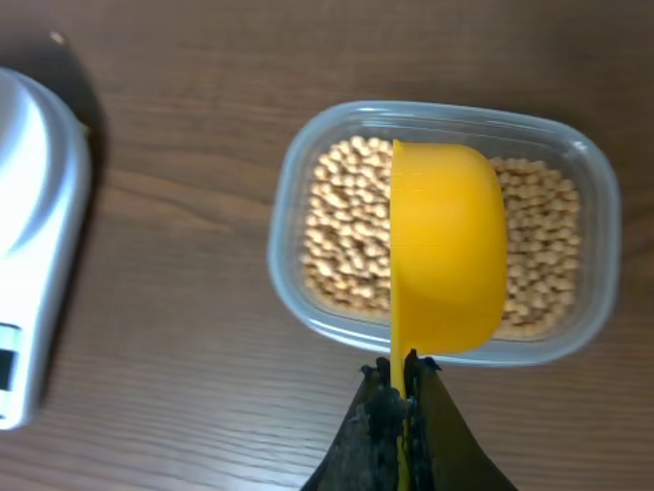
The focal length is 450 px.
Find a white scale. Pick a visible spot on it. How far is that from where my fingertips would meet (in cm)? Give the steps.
Where the fingertips would meet: at (386, 405), depth ~ 9.5 cm
White scale: at (17, 217), depth ~ 26.2 cm
Ahead = object depth - fingertip depth = 26.2 - 9.5 = 16.7 cm
Right of the fingertips ~ -22.0 cm
Down from the fingertips ~ -4.9 cm
Straight-line distance = sqrt(ahead**2 + right**2 + down**2) = sqrt(16.7**2 + (-22.0)**2 + (-4.9)**2) = 28.1 cm
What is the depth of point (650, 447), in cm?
25.3
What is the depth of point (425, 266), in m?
0.10
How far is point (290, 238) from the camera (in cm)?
21.8
